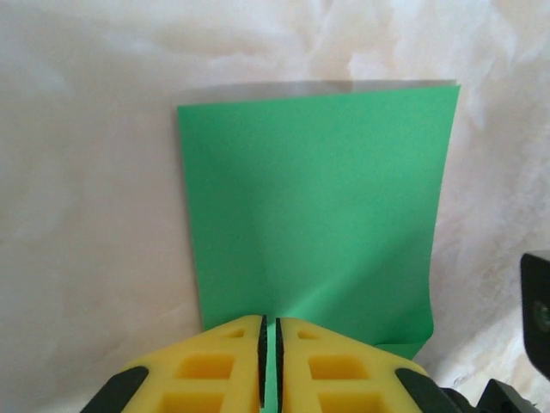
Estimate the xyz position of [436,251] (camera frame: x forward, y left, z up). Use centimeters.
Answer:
(13.6, -6.8, -1.7)

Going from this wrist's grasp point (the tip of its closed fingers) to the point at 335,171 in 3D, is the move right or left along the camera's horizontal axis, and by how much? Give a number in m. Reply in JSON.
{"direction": "right", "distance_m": 0.018}

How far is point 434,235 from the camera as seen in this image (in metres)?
0.132

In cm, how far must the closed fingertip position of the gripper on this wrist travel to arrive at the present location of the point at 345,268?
3.4

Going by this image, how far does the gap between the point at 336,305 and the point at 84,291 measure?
0.077 meters

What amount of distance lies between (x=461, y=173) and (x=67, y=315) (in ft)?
0.446

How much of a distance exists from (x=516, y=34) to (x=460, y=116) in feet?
0.121

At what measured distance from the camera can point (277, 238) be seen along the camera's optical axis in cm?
9.4

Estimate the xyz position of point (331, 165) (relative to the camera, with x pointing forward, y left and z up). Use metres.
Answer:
(0.095, -0.017, 0.012)

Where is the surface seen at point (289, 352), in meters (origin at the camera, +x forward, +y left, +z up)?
(0.070, -0.004, -0.030)

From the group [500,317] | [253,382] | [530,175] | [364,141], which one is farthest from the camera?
[500,317]

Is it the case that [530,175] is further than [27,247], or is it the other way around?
[530,175]

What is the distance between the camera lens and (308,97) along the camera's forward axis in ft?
0.279

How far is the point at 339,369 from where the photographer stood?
7.2 cm

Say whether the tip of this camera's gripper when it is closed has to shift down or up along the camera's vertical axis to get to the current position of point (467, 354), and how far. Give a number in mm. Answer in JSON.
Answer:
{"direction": "down", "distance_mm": 46}

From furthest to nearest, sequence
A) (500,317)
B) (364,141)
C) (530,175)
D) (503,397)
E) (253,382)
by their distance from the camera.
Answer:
(500,317), (530,175), (503,397), (364,141), (253,382)

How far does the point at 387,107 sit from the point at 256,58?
0.145 feet

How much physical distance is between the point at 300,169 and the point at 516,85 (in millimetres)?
104

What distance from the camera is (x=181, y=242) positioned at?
0.262 ft

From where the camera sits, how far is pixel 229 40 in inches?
2.81

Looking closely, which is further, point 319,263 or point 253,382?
point 319,263

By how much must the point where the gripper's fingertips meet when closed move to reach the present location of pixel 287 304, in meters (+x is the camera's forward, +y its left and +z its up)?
(0.009, -0.005, 0.005)

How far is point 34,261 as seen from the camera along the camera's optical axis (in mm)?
65

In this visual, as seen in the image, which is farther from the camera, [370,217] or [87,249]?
[370,217]

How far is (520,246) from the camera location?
0.176 metres

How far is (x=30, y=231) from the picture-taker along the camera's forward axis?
2.50 inches
